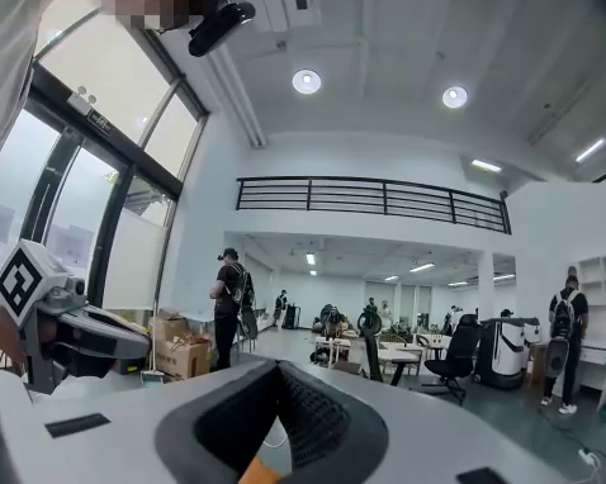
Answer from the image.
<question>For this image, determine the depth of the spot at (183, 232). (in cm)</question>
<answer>Maybe 251.0 centimeters.</answer>
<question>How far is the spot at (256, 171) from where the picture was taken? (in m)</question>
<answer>Roughly 4.245 meters.</answer>
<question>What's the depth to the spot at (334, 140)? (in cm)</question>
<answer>I'd say 434.1 centimeters.</answer>
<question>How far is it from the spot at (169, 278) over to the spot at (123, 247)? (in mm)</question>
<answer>About 766 millimeters.</answer>
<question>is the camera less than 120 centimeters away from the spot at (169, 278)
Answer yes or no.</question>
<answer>No.</answer>
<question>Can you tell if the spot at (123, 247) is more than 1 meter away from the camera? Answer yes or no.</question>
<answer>Yes.</answer>
